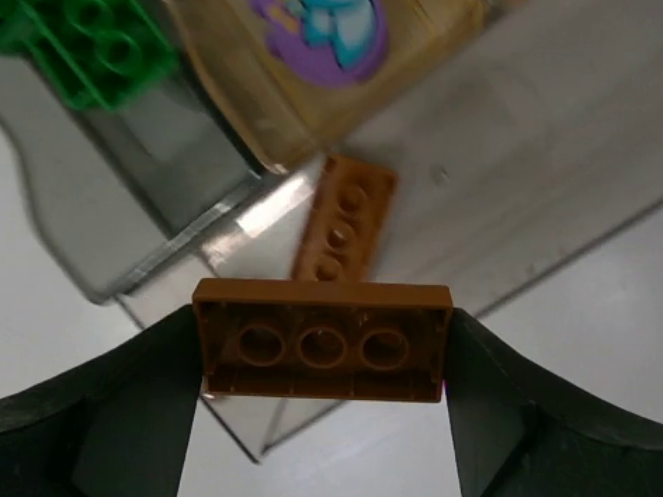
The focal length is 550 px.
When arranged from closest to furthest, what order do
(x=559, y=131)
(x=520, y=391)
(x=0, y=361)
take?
1. (x=520, y=391)
2. (x=559, y=131)
3. (x=0, y=361)

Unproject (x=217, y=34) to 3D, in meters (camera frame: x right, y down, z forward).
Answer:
(-0.047, -0.089, 0.229)

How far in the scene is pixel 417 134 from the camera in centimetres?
22.8

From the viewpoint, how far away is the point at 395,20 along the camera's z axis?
217mm

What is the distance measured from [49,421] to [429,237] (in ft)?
0.602

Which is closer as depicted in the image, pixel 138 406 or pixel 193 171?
pixel 138 406

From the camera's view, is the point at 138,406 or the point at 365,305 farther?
the point at 365,305

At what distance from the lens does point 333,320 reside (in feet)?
0.444

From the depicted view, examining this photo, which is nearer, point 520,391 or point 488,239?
point 520,391

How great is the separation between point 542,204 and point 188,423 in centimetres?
16.6

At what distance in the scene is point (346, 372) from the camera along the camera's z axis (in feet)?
0.466

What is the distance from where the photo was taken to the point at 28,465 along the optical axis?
6.7 cm

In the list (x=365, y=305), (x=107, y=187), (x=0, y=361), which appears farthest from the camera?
(x=0, y=361)

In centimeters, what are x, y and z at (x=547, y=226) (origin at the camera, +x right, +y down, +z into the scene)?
(9.1, -0.9, 22.9)

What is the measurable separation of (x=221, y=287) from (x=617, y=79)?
17.6 cm

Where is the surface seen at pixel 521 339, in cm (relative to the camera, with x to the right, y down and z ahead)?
(8.5, 4.0, 24.3)

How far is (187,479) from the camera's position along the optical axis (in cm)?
28.6

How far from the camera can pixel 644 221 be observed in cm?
22.3

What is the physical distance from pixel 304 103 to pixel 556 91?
0.102 metres

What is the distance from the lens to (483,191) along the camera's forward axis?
0.229 m

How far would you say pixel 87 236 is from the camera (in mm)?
212

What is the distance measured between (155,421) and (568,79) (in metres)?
0.194

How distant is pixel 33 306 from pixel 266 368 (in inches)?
7.27
